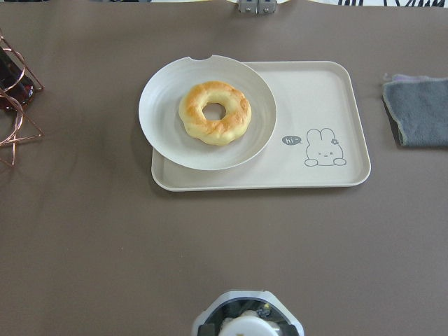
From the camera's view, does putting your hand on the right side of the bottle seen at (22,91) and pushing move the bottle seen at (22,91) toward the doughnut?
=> no
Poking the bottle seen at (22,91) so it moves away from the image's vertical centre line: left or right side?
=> right
